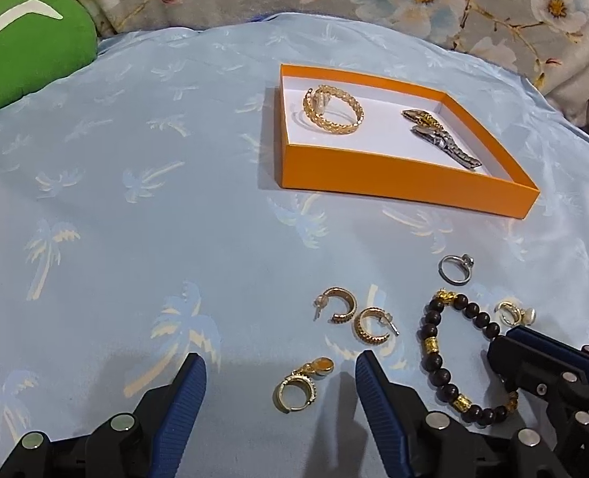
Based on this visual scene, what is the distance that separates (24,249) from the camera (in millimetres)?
148

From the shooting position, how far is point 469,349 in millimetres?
139

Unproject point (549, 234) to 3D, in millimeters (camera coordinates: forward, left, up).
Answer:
(224, -224, 10)

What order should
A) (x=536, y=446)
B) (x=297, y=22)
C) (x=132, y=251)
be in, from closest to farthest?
(x=536, y=446), (x=132, y=251), (x=297, y=22)

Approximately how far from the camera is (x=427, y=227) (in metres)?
0.202

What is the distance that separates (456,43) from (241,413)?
73.2 centimetres

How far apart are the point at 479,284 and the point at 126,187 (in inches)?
9.11

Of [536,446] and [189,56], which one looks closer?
[536,446]

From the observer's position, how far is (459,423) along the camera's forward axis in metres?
0.067

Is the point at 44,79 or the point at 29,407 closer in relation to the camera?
the point at 29,407

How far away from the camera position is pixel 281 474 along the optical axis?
0.094m

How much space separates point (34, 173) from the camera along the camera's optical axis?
20.3 cm

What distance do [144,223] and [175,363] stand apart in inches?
3.55

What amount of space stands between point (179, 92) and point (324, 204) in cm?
23.9

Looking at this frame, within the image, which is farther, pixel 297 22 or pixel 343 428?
pixel 297 22

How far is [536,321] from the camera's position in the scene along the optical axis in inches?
6.15

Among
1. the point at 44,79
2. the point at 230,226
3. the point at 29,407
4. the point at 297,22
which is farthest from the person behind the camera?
the point at 297,22

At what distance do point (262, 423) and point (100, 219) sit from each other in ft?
0.489

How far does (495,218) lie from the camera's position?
224 mm

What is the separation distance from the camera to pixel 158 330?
0.423ft

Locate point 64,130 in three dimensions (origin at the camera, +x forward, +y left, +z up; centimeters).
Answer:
(25.8, 22.8, 11.7)

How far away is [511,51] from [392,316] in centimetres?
71.2

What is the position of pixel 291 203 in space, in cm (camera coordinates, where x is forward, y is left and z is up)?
(19.9, 0.2, 2.2)
